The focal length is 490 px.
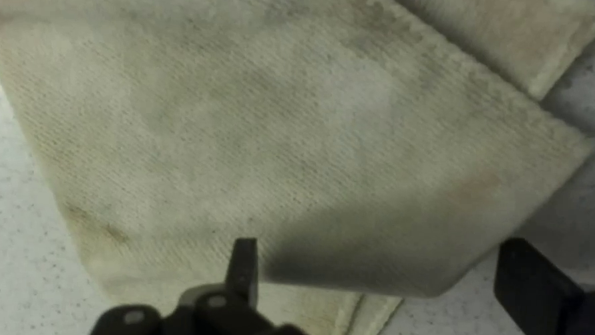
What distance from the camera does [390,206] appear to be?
17.4 centimetres

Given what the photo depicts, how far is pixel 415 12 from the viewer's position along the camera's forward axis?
0.517 ft

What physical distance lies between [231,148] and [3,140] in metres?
0.10

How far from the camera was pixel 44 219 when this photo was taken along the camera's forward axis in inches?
8.57

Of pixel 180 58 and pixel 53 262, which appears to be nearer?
pixel 180 58

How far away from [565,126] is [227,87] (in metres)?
0.11

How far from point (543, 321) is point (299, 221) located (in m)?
0.09

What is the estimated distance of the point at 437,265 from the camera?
0.578 ft

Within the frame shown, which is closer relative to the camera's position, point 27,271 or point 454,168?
point 454,168

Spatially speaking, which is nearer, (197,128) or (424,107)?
(424,107)

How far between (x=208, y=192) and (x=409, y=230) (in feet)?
0.26

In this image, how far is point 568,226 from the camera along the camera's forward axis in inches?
6.75

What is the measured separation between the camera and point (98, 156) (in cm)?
19.7

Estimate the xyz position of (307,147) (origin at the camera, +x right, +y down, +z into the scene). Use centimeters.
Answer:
(0.3, -0.7, 17.8)

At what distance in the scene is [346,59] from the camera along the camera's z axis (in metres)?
0.17

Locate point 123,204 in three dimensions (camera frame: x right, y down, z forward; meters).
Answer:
(-0.073, 0.016, 0.203)

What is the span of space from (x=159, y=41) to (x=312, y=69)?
0.06m

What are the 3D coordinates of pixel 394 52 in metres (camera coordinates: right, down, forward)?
(0.031, -0.036, 0.160)

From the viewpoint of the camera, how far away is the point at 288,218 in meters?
0.18

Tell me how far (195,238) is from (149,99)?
5.8cm

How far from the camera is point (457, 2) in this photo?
0.507 feet

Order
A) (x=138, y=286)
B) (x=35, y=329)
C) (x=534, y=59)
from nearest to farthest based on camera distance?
(x=534, y=59) < (x=138, y=286) < (x=35, y=329)

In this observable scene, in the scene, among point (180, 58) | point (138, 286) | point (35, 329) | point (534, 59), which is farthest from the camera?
point (35, 329)
